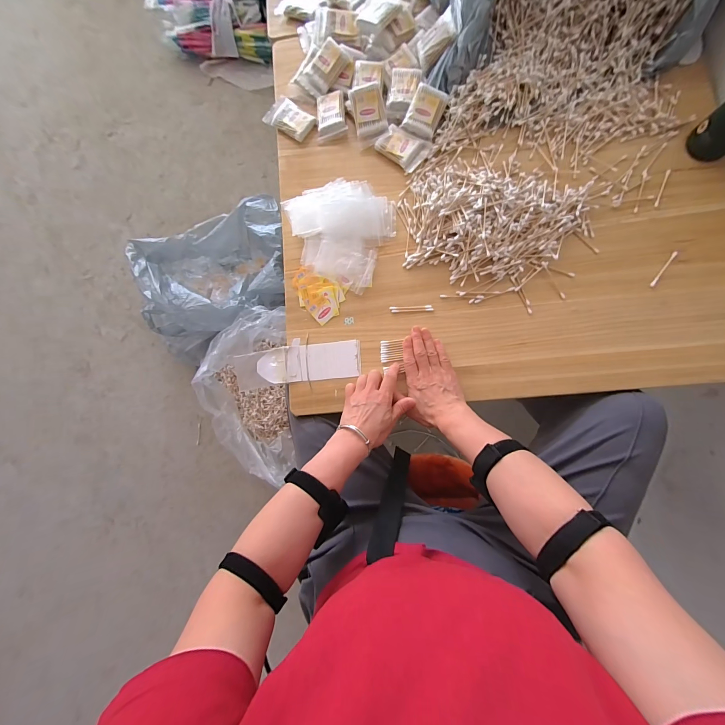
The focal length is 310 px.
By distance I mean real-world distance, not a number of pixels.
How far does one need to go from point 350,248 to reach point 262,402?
0.559 m

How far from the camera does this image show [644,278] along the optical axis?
465 mm

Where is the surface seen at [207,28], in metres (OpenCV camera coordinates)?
(-0.580, -1.252, 1.153)

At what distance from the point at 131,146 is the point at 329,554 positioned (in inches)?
64.97

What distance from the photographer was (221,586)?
290mm

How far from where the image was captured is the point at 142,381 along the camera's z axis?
118.9cm

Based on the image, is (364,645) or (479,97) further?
(479,97)

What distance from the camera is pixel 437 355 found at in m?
0.486

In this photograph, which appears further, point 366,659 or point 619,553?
point 619,553

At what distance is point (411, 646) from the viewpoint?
19.7 cm

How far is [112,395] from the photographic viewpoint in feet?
3.834

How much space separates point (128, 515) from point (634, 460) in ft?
5.026

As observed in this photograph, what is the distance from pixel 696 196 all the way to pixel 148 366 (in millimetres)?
1578

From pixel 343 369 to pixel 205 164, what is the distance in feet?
3.752

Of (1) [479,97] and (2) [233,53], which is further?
(2) [233,53]

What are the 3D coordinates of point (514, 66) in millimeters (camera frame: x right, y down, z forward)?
(250, -486, 506)

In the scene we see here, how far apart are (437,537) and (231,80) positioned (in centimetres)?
166.7

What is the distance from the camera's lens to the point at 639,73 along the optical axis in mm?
489

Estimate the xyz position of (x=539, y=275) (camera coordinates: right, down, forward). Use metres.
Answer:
(0.283, -0.140, 0.494)

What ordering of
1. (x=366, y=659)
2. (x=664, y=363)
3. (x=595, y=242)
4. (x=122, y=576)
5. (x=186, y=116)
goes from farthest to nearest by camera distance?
(x=186, y=116), (x=122, y=576), (x=595, y=242), (x=664, y=363), (x=366, y=659)

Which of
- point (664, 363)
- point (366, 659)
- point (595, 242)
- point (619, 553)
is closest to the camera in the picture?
point (366, 659)

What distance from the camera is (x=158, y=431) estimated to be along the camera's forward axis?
3.607ft

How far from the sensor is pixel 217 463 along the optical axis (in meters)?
1.066
